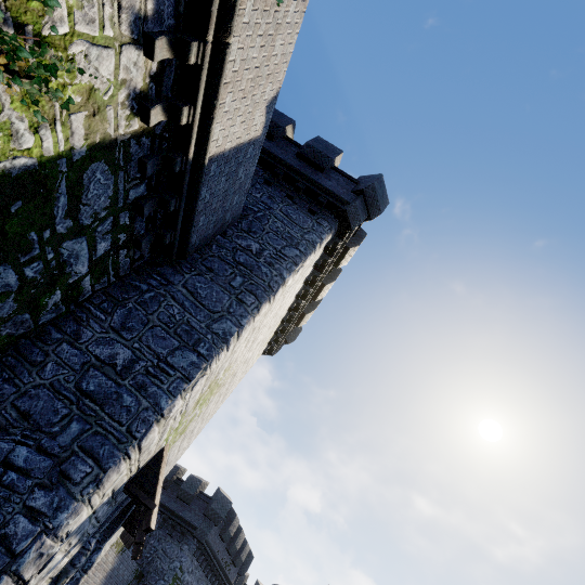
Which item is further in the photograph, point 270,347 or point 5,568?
point 270,347

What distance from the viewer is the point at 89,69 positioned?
432 cm

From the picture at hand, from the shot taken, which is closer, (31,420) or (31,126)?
(31,126)

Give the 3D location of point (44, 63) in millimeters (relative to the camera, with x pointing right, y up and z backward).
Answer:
(-2736, 2529, -3623)

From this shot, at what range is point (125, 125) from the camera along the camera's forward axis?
537 cm

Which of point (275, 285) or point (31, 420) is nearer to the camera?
point (31, 420)

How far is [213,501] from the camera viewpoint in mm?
26902

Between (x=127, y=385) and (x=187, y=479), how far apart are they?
85.6 feet

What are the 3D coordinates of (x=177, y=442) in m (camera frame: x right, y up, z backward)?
(-3.57, -4.57, -10.65)

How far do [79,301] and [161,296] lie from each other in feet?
5.61

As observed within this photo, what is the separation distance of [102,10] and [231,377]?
10957 mm

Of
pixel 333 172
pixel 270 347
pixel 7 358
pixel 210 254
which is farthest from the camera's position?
pixel 270 347

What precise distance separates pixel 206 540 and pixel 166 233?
27087 millimetres

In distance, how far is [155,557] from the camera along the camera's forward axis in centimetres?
2506

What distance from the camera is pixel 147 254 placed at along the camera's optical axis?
8387 millimetres

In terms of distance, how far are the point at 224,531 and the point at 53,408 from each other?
89.6 ft

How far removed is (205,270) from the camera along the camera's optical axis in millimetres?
9161

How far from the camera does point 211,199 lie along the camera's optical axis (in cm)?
843

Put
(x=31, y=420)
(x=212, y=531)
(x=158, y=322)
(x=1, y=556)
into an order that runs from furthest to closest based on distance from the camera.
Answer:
(x=212, y=531)
(x=158, y=322)
(x=31, y=420)
(x=1, y=556)

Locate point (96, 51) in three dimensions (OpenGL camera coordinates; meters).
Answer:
(-2.53, 3.11, -4.26)

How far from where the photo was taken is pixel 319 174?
1369cm

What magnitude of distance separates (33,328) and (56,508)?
3168 millimetres

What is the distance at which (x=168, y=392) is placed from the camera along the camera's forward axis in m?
6.92
